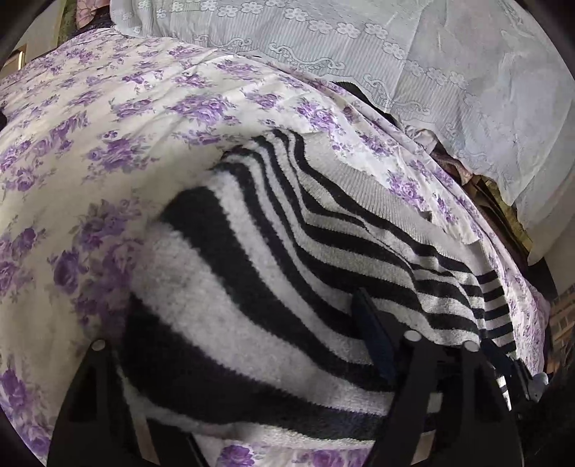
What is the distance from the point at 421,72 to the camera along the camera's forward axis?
31.6 cm

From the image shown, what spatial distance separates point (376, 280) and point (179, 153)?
146 millimetres

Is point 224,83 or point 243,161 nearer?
point 243,161

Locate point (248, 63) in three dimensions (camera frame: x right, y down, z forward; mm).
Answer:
(-63, -299, 292)

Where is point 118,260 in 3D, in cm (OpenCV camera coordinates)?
(-7.5, 1.1, 7.9)

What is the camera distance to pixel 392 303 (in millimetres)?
105

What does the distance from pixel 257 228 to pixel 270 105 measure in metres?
0.193

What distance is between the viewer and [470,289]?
0.607 ft

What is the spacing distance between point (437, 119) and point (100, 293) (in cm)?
60.1

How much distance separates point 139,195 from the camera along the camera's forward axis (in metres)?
0.100

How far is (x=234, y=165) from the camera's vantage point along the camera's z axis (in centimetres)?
10.5

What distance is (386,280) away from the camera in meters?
0.113

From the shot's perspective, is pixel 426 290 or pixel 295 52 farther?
pixel 295 52

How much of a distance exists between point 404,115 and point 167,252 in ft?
1.751

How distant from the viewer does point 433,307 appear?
0.138 meters

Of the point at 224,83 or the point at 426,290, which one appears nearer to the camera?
the point at 426,290

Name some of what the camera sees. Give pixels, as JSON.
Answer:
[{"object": "striped sweater", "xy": [252, 273]}, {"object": "lace curtain", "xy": [413, 54]}]

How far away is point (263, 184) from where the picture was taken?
0.381 ft
